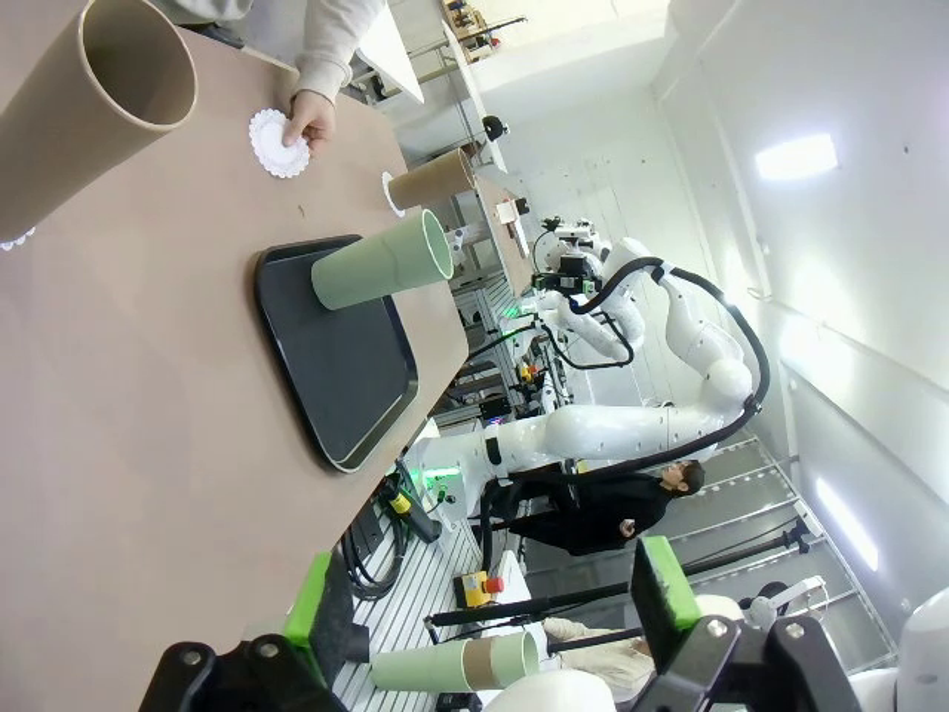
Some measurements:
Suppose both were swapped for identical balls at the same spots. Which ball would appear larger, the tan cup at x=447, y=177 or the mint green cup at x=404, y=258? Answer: The mint green cup.
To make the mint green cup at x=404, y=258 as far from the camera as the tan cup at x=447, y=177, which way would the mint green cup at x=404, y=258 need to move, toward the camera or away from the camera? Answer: Away from the camera.
